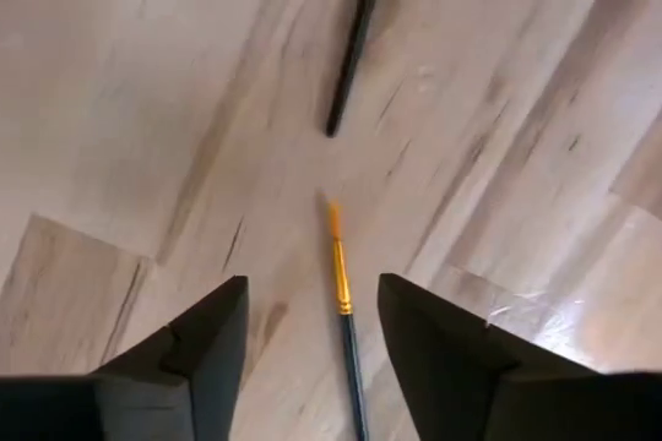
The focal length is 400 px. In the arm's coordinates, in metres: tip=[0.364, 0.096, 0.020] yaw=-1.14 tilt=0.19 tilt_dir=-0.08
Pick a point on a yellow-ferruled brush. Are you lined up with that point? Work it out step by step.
Yellow-ferruled brush: at (341, 279)
Where the gripper would land: (305, 258)
Offset right in the picture ≈ 0.013 m
Offset up in the picture ≈ -0.007 m
Picture right, in the arm's axes = (cos(yaw), sin(yaw)) = (cos(-1.14), sin(-1.14)) = (0.418, -0.909)
Picture up, in the arm's axes = (-sin(yaw), cos(yaw)) = (0.909, 0.418)
Move = offset right · picture right + offset up · picture up = 0.013 · (0.418, -0.909) + (-0.007) · (0.909, 0.418) = (-0.001, -0.015) m
Target = tip + move = (0.364, 0.096) + (-0.001, -0.015) = (0.363, 0.081) m
Distance to move = √((-0.001)² + (-0.015)²) = 0.015 m
Lined up (within 0.02 m)? 0.015 < 0.02, so yes
